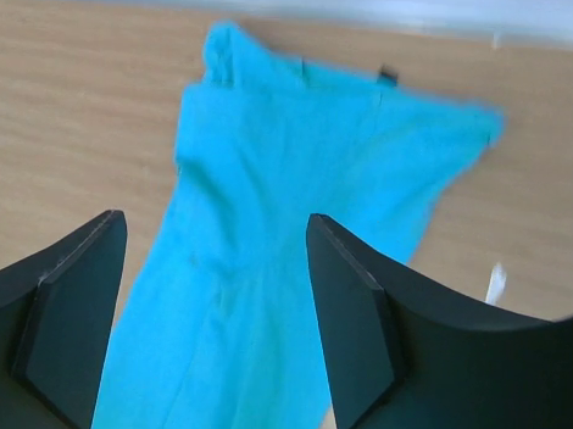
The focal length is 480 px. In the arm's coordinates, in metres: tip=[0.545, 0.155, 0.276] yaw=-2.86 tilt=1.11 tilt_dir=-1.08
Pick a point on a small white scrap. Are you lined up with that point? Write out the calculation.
Small white scrap: pixel (498, 279)
Spot straight below the gripper: (341, 245)
Offset right in the image ≈ 0.110 m
Offset up in the image ≈ -0.026 m
Image right, in the arm's axes = (cos(yaw), sin(yaw)) = (cos(-2.86), sin(-2.86)) = (-0.961, -0.278)
Image up, in the arm's axes = (-sin(yaw), cos(yaw)) = (0.278, -0.961)
Move = offset right * image right + offset up * image up = 0.110 * (-0.961, -0.278) + (-0.026) * (0.278, -0.961) = (-0.113, -0.006) m
Goal = tip + move = (0.545, 0.155) + (-0.113, -0.006) = (0.432, 0.149) m
Length of the move = sqrt((-0.113)^2 + (-0.006)^2) = 0.113 m
Lined up (within 0.02 m)? 0.113 >= 0.02, so no
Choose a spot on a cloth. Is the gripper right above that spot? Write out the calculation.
Cloth: pixel (216, 372)
Spot straight below the gripper: (341, 245)
Offset right in the image ≈ -0.107 m
Offset up in the image ≈ -0.105 m
Image right, in the arm's axes = (cos(yaw), sin(yaw)) = (cos(-2.86), sin(-2.86)) = (-0.961, -0.278)
Image up, in the arm's axes = (-sin(yaw), cos(yaw)) = (0.278, -0.961)
Move = offset right * image right + offset up * image up = -0.107 * (-0.961, -0.278) + (-0.105) * (0.278, -0.961) = (0.074, 0.131) m
Goal = tip + move = (0.545, 0.155) + (0.074, 0.131) = (0.619, 0.286) m
Length of the move = sqrt(0.074^2 + 0.131^2) = 0.150 m
Lined up (within 0.02 m)? 0.150 >= 0.02, so no
